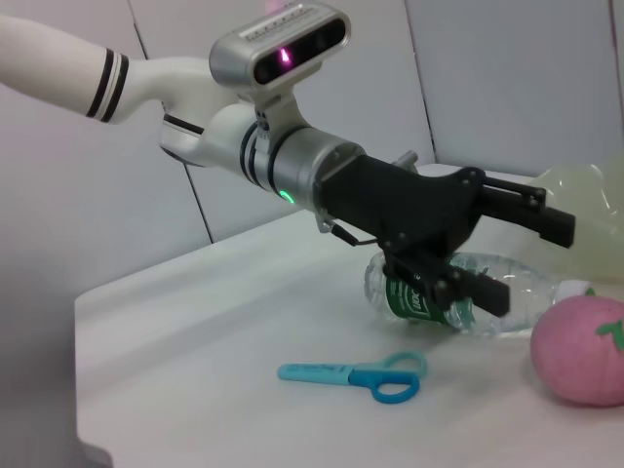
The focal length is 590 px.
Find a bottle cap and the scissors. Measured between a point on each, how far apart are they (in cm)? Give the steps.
Bottle cap: at (570, 288), depth: about 40.5 cm
Scissors: at (367, 374), depth: about 43.6 cm
Offset in the image plane: about 15.1 cm
Depth offset = 43.6 - 40.5 = 3.1 cm
Straight-line distance = sqrt(offset in the image plane^2 + depth offset^2) = sqrt(15.1^2 + 3.1^2) = 15.4 cm
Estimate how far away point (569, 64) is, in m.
0.674
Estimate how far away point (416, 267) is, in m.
0.340
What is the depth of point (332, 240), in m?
0.771
